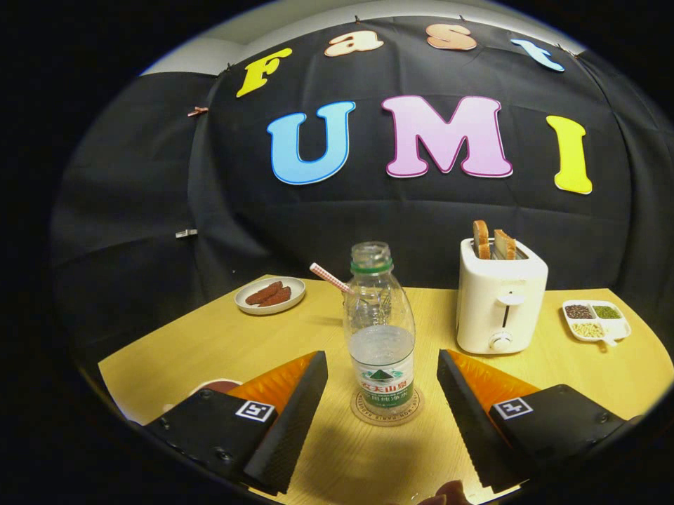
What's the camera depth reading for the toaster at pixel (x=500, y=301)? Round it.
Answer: about 21 centimeters
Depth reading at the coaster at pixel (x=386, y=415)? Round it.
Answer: about 18 centimeters
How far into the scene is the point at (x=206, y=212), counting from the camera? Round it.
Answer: about 92 centimeters
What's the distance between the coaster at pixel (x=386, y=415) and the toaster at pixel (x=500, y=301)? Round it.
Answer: about 20 centimeters
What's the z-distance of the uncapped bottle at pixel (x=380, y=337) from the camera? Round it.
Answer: about 14 centimeters
